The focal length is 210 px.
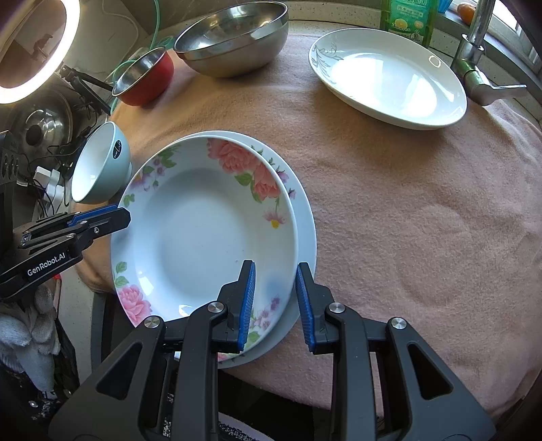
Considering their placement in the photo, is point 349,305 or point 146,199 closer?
point 349,305

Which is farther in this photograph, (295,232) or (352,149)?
(352,149)

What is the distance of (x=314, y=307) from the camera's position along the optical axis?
3.07 inches

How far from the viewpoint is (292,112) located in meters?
0.19

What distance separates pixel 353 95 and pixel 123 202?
251 millimetres

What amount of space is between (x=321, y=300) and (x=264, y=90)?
0.21 meters

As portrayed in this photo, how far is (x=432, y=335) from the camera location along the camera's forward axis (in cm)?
11.3

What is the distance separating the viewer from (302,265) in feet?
0.37

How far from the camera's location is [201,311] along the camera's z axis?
0.233ft

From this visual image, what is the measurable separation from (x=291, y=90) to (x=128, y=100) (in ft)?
0.78

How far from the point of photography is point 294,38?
22.7cm

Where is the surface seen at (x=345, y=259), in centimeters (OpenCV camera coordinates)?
(5.4, 3.3, 14.7)

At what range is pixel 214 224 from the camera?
16.6cm

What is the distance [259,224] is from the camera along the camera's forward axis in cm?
14.6

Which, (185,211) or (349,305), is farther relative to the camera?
(185,211)

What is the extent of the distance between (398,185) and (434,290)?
94 mm

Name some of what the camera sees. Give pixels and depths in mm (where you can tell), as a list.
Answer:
- white plate (386, 78): 175 mm
- tap (475, 71)
- pink cloth (407, 204): 145 mm
- flowered plate (203, 234): 168 mm

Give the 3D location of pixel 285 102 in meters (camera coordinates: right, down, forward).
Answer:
(0.013, -0.113, 0.190)
